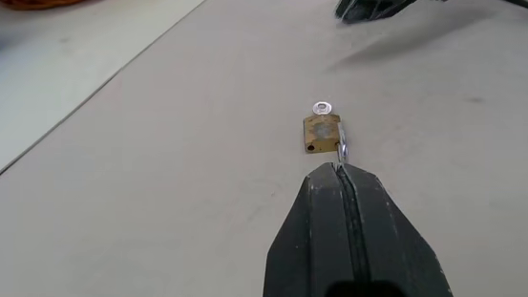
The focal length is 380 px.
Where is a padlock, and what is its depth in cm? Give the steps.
Location: (322, 132)
Endpoints: (303, 134), (341, 129)
Size in pixels = sqrt((341 - 303)^2 + (134 - 129)^2) = 38 px
Physical size: about 2.2 cm
Distance from the camera = focal length * physical size / size in pixels = 380 * 2.2 / 38 = 22.0 cm
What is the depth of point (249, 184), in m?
0.203
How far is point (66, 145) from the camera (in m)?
0.249
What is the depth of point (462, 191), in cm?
18.2
